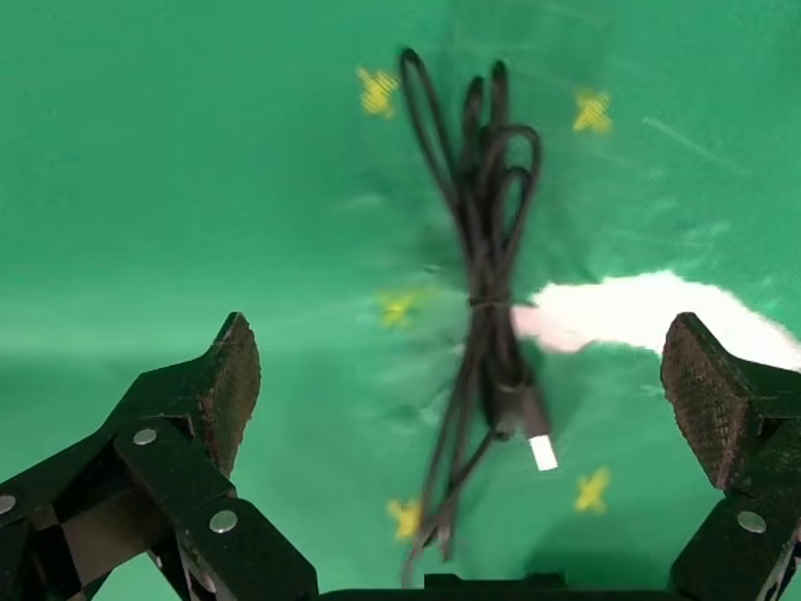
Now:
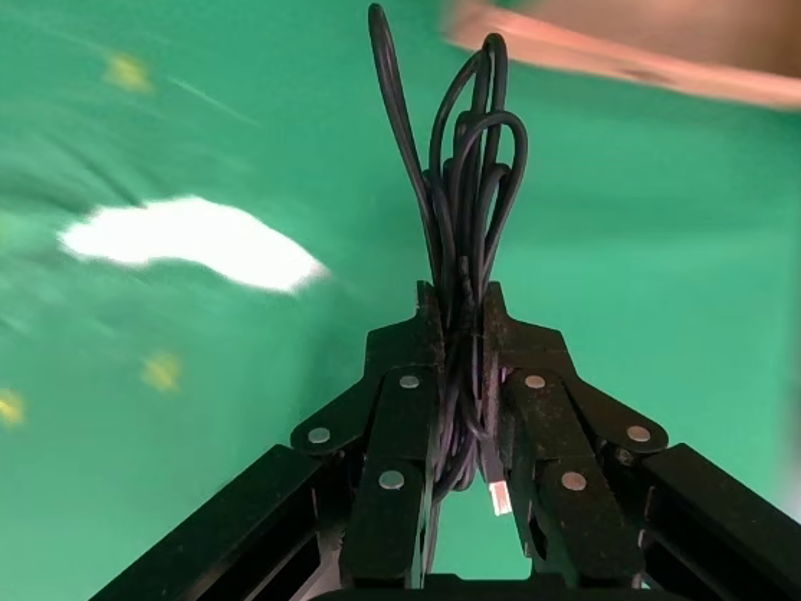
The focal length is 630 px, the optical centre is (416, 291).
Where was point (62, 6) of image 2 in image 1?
[529, 35]
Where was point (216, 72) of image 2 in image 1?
[703, 109]
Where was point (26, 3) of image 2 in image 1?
[489, 34]
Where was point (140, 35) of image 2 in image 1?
[615, 66]
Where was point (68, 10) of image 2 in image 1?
[535, 40]
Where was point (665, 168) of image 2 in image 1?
out of view
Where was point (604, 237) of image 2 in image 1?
out of view
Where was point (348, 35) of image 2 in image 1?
out of view
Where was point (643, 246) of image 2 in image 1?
out of view
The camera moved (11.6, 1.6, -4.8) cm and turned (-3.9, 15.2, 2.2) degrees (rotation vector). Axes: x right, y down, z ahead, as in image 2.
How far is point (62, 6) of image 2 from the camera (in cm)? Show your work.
Match in image 1: (529, 35)
Lens distortion: small
Corrected for the turn = (529, 35) rotated by (3.9, -15.2, -2.2) degrees = (350, -15)
Disparity in x = 350 − 62 = 288 px
Pixels from centre = 350 − 416 = -66 px
Depth = (focal length × move right − pixels from centre × move ahead) ÷ disparity = (630 × 11.6 − (-66) × (-4.8)) ÷ 288 = (7308 − 316.8) ÷ 288 = 6991.2 ÷ 288 = 24.3 cm
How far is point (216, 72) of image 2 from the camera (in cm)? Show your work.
Match in image 1: (703, 109)
Lens distortion: small
Corrected for the turn = (703, 109) rotated by (3.9, -15.2, -2.2) degrees = (516, 70)
Disparity in x = 516 − 216 = 300 px
Pixels from centre = 516 − 416 = 100 px
Depth = (focal length × move right − pixels from centre × move ahead) ÷ disparity = (630 × 11.6 − 100 × (-4.8)) ÷ 300 = (7308 − (-480)) ÷ 300 = 7788 ÷ 300 = 26.0 cm
